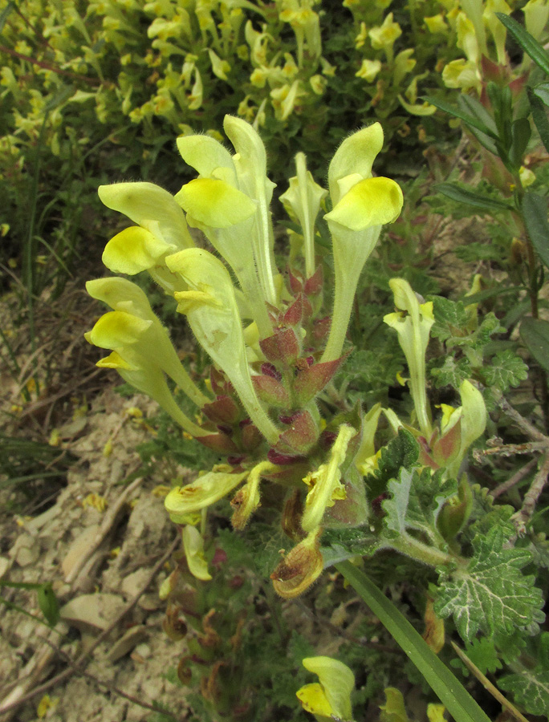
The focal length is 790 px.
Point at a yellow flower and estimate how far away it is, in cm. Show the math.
Pixel: (355, 221)
Edge pixels: (332, 360), (369, 126)
Size in the image = sqrt((369 - 332)^2 + (360 - 126)^2) = 237 px
Physical size: about 3.1 cm
Distance = focal length * physical size / size in the image = 790 * 3.1 / 237 = 10.3 cm
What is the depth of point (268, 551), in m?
0.111
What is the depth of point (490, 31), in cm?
15.2
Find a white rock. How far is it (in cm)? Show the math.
Pixel: (92, 610)
Edge pixels: (61, 616), (124, 606)
Size in the image = sqrt((124 - 61)^2 + (616 - 606)^2) = 64 px
Physical size: about 1.6 cm
Distance = focal length * physical size / size in the image = 790 * 1.6 / 64 = 19.8 cm
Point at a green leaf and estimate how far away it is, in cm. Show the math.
Pixel: (471, 197)
Edge pixels: (435, 185), (512, 209)
Size in the image = sqrt((512 - 435)^2 + (209 - 185)^2) = 81 px
Physical size: about 1.4 cm
Distance = focal length * physical size / size in the image = 790 * 1.4 / 81 = 13.7 cm
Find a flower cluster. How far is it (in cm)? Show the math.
Pixel: (267, 336)
Edge pixels: (207, 135), (319, 573)
Size in the image = sqrt((319 - 207)^2 + (573 - 135)^2) = 452 px
Physical size: about 6.1 cm
Distance = focal length * physical size / size in the image = 790 * 6.1 / 452 = 10.7 cm
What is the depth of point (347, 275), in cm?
10.7
